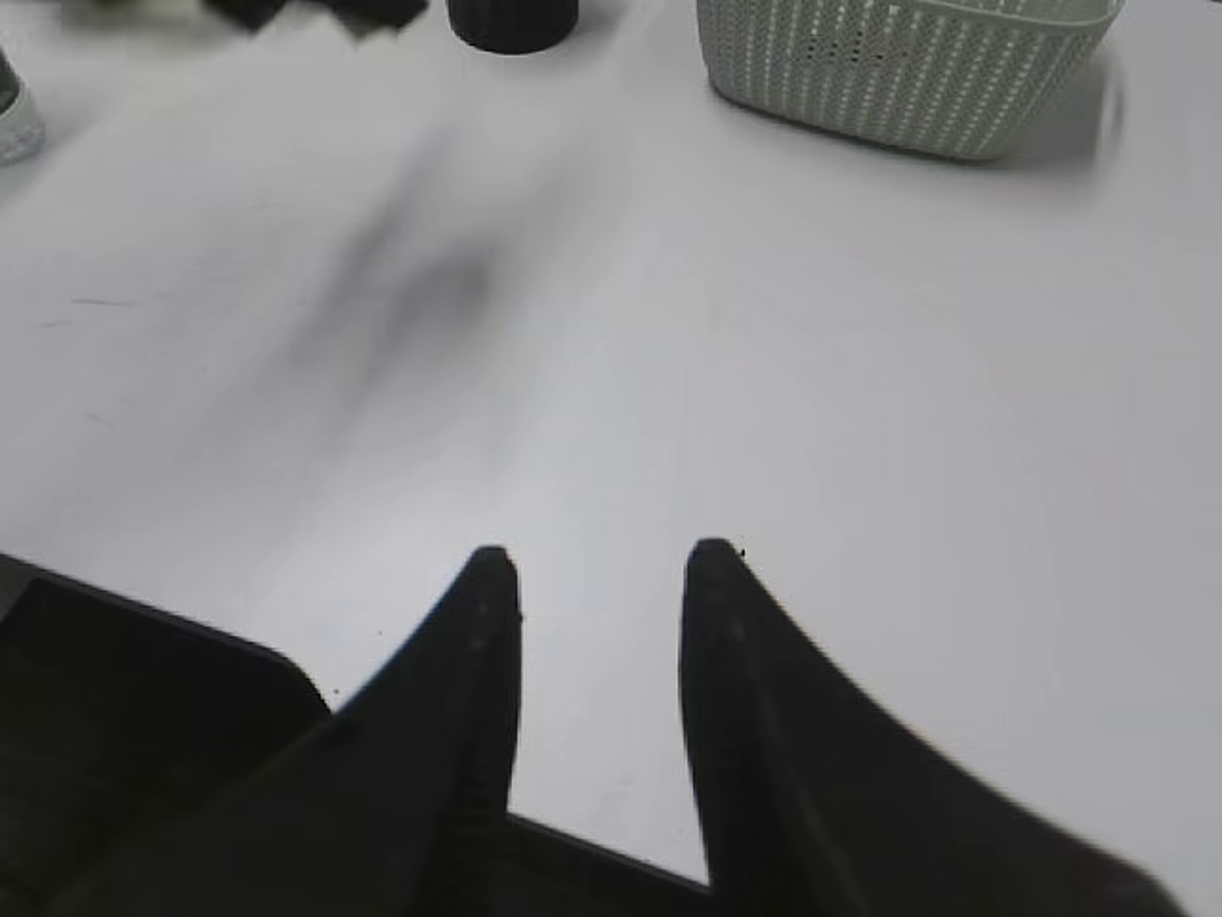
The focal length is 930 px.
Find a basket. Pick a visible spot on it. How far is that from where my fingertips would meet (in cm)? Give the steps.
Where the fingertips would meet: pixel (606, 619), depth ≈ 12.1 cm
Basket: pixel (898, 67), depth ≈ 43.5 cm
Forward = object depth - fingertip depth = 43.5 - 12.1 = 31.4 cm
Right of the fingertips ≈ 13.2 cm
Down from the fingertips ≈ -18.9 cm
Total distance = √(forward² + right² + down²) = √(31.4² + 13.2² + (-18.9)²) = 39.0 cm
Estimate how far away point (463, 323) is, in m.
0.410
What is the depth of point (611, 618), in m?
0.338
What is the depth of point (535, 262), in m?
0.431
